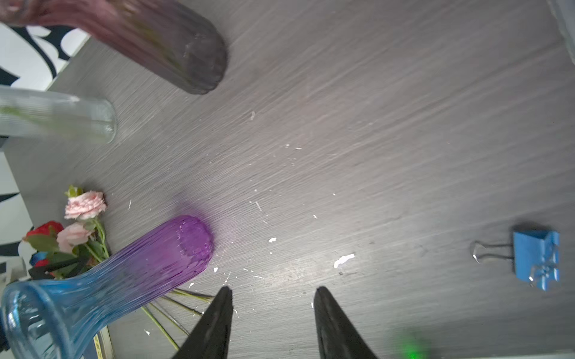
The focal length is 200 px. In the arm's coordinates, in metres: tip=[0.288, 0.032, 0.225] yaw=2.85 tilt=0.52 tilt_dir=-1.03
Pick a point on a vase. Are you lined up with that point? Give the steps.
Vase: pixel (174, 261)
Going straight down, the gripper lands at: (331, 201)
Error right in the picture ≈ -0.221 m
Error up in the picture ≈ -0.089 m
Picture right, in the arm's axes = (cos(yaw), sin(yaw)) = (cos(2.85), sin(2.85)) = (-0.958, 0.287)
Picture up, in the arm's axes = (-sin(yaw), cos(yaw)) = (-0.287, -0.958)
Move = error right * picture right + error up * picture up = -0.221 * (-0.958, 0.287) + (-0.089) * (-0.287, -0.958) = (0.237, 0.022) m
Goal = tip + move = (0.288, 0.032) + (0.237, 0.022) = (0.525, 0.054) m
Length of the move = sqrt(0.237^2 + 0.022^2) = 0.238 m
Lined up (within 0.02 m)? 0.238 >= 0.02, so no
